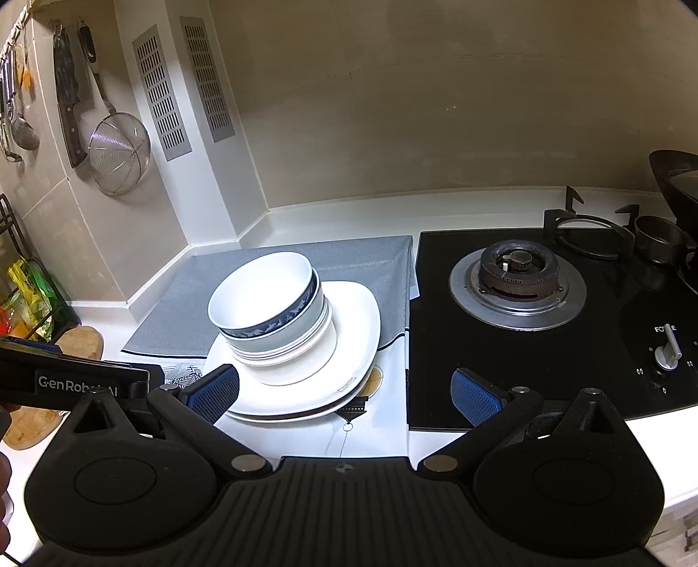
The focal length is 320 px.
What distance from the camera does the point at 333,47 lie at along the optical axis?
532 mm

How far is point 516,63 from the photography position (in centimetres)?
46.6

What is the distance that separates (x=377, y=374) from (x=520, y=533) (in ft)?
1.05

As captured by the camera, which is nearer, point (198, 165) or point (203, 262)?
point (198, 165)

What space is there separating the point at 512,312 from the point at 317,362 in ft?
0.83

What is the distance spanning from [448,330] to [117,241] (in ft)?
1.99

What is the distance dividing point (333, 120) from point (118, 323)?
2.093 feet

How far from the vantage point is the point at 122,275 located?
53.7cm

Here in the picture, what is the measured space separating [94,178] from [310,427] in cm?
56.3

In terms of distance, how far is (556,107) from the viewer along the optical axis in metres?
0.49

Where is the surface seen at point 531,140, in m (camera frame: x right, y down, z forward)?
(0.396, -0.313, 0.551)

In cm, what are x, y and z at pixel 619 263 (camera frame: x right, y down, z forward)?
(47.0, -4.4, 40.6)

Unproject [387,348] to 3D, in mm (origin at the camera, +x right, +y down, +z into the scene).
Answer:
(51, 70, 375)

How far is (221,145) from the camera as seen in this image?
614mm

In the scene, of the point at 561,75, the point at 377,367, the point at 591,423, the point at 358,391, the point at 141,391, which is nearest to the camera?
the point at 591,423

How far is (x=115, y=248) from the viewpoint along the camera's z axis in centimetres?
51.7

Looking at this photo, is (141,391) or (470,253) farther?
(470,253)

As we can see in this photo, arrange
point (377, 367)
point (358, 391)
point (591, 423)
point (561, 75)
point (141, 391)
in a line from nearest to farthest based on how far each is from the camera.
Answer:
point (591, 423) → point (141, 391) → point (358, 391) → point (377, 367) → point (561, 75)

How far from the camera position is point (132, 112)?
0.52 metres

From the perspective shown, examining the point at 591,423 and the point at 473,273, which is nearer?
the point at 591,423

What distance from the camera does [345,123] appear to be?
627 mm

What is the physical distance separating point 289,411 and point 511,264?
0.35 metres

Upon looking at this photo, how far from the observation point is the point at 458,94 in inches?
21.22
